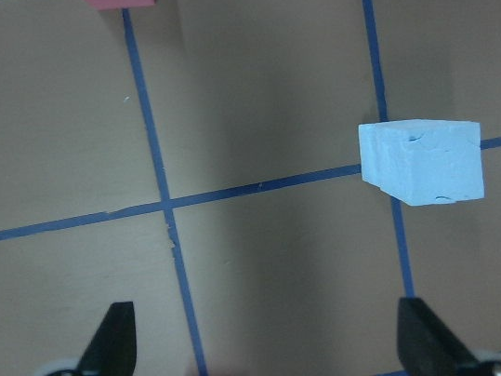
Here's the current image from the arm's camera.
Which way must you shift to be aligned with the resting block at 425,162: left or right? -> For the resting block at 425,162, it's right.
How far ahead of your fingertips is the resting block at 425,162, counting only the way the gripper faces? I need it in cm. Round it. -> About 18 cm along the axis.
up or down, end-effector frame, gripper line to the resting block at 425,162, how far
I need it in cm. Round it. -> It's 3 cm up.
